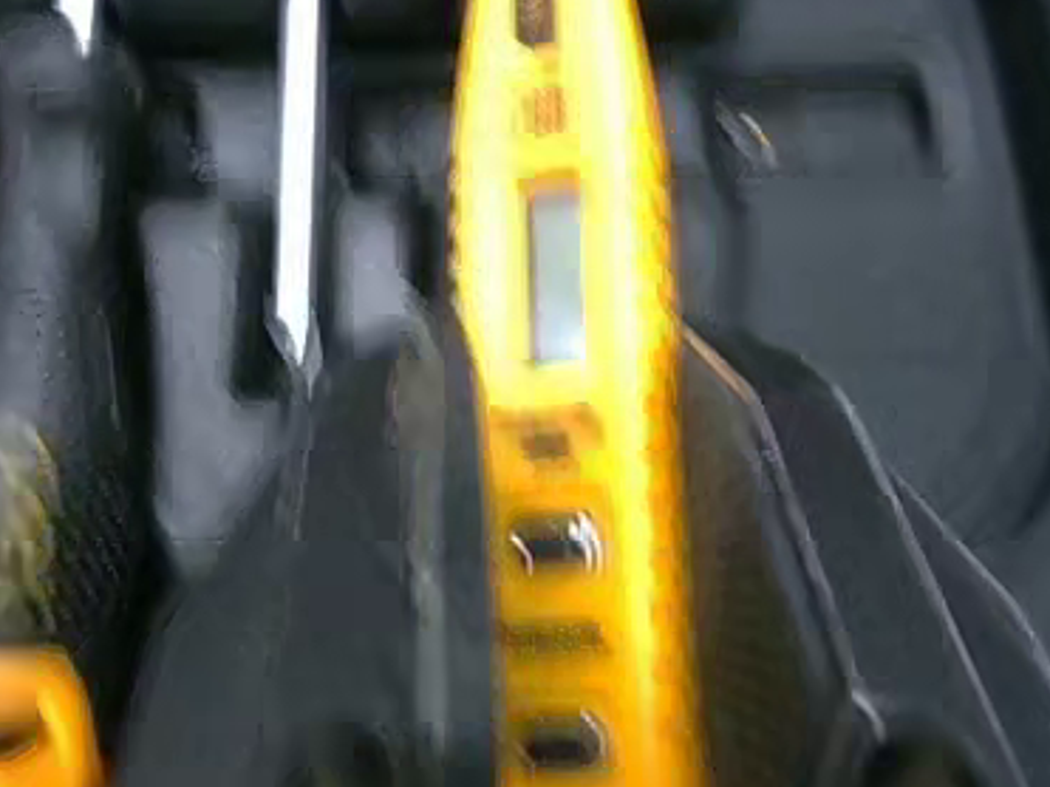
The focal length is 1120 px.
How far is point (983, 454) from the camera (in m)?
0.106
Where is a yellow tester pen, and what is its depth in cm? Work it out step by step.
Position in the image: (558, 290)
Opposite edges: (455, 284), (673, 270)
Apparent size = √((673 - 455)² + (284 - 270)²) = 218 px
Real size ≈ 1.8 cm
Depth = focal length × real size / apparent size = 1120 × 1.8 / 218 = 9.2 cm
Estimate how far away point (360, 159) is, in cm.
11.6
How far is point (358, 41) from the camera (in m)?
0.118
